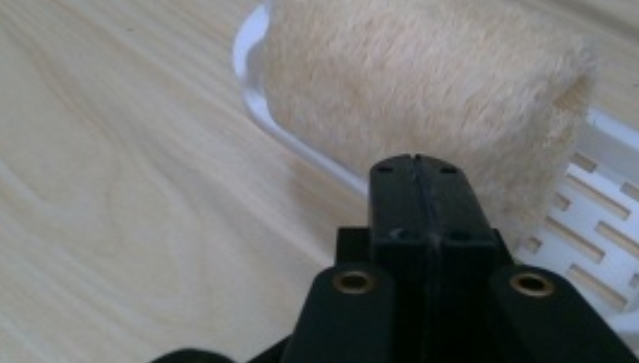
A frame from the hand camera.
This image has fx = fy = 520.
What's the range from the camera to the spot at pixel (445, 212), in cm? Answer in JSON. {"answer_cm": 8.1}
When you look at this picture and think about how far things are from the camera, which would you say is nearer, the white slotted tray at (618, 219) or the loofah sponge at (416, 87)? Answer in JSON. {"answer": "loofah sponge"}
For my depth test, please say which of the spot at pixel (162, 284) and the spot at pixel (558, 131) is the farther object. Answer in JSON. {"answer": "spot at pixel (162, 284)"}
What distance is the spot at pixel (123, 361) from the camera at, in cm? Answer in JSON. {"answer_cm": 14.5}
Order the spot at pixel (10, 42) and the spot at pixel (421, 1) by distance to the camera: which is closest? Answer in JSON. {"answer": "spot at pixel (421, 1)"}
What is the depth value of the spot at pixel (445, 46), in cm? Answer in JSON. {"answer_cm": 11.3}
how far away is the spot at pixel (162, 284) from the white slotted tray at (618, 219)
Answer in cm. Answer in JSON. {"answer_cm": 13.7}
